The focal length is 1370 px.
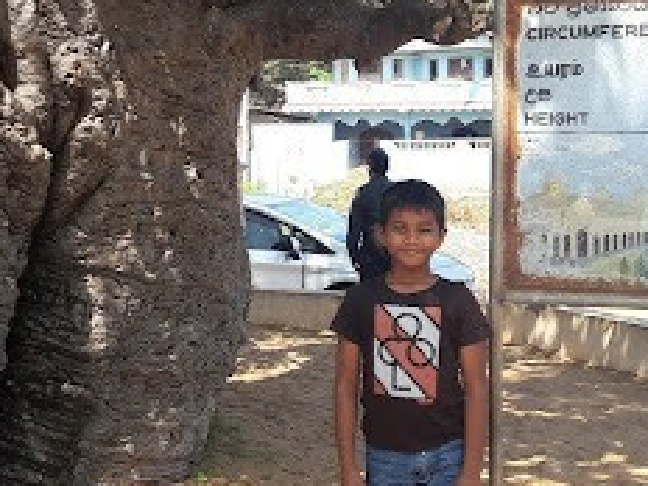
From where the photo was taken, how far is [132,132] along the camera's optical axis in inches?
226

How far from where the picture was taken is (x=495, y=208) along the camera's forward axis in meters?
4.10

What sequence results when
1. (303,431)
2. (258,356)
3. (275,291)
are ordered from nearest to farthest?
(303,431)
(258,356)
(275,291)

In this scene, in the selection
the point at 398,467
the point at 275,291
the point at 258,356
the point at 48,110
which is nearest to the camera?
the point at 398,467

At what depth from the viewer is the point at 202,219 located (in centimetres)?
613

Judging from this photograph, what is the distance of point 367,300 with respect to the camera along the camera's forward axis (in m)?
3.90

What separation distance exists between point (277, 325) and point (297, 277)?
1402 mm

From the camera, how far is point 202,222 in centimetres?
613

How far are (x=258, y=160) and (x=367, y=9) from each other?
34.9m

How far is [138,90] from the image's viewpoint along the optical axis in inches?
230

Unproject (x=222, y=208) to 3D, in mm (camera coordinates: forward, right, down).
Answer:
(6344, -475, -162)

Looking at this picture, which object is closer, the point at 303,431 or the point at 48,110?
the point at 48,110

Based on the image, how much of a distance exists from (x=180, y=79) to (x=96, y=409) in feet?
4.98

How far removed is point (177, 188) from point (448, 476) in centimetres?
249

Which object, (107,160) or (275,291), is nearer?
(107,160)

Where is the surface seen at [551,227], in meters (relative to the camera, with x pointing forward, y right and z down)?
(4.08, 0.66, -0.05)

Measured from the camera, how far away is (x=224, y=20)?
22.0 ft

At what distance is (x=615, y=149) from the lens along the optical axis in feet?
13.2

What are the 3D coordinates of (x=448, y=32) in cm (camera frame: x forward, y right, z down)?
(810, 72, -124)

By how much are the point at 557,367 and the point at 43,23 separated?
6.35 metres

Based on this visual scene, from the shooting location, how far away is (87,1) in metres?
5.63

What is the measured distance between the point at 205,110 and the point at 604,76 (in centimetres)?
266
